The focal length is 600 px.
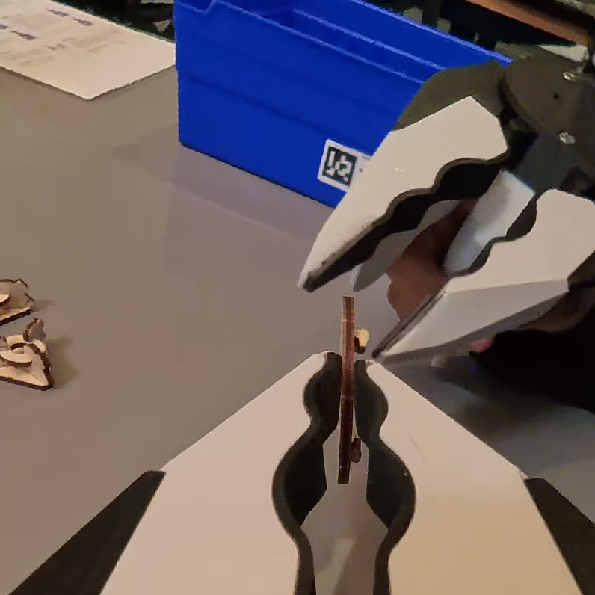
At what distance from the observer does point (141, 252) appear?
0.360 meters

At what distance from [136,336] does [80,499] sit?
99 millimetres

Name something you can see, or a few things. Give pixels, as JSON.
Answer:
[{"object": "thin dark wooden disc", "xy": [344, 394]}]

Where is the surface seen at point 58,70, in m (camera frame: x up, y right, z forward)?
(0.175, -0.192, 0.564)

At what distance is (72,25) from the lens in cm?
67.4

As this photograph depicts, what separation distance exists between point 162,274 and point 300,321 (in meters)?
0.079

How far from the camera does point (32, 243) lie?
34.2cm

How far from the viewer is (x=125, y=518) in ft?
0.278

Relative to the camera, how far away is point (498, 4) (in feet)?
4.963

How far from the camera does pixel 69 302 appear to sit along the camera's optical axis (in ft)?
1.005

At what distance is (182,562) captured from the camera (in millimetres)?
76

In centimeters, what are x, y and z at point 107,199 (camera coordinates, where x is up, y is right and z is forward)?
(5.3, -11.4, 40.1)

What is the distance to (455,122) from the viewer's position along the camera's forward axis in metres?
0.209
